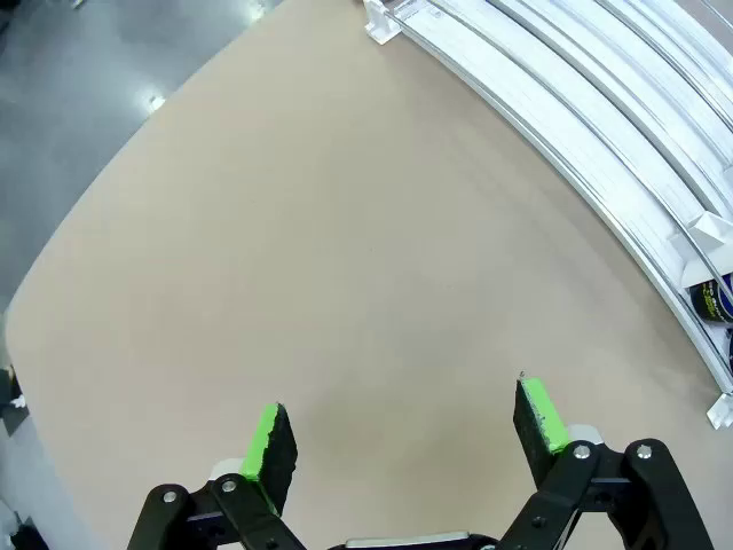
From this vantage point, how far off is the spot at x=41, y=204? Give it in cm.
150.8 cm.

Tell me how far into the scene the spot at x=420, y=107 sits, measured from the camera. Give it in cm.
25.9 cm.

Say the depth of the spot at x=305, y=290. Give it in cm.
26.1 cm.

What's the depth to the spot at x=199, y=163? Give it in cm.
29.0 cm.

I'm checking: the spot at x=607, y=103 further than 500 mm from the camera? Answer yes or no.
No.

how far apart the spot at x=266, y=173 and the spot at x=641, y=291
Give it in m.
0.260 m.

